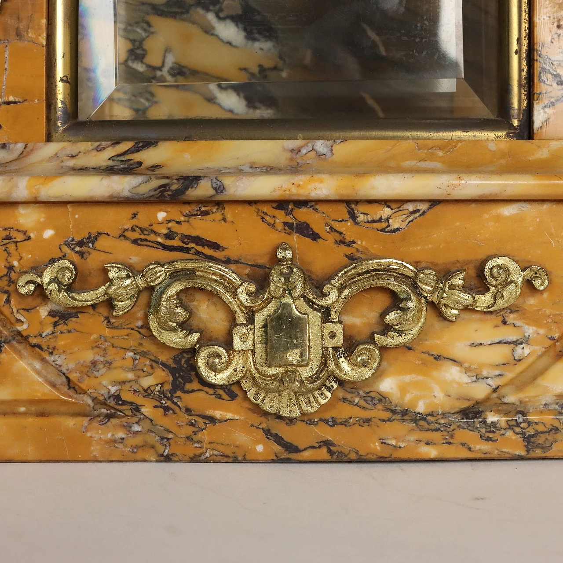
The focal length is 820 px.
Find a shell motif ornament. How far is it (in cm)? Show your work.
Position in the image: (289, 318)
Edge pixels: (25, 294), (545, 286)
Size in the image = √((545 - 25)² + (294 - 286)²) = 520 px
Actual size ≈ 13.8 cm
Distance from the camera = focal length · actual size / size in the image = 820 · 13.8 / 520 = 21.8 cm
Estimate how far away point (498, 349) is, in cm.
22.2
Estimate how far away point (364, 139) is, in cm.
22.2
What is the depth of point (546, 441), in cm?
22.1
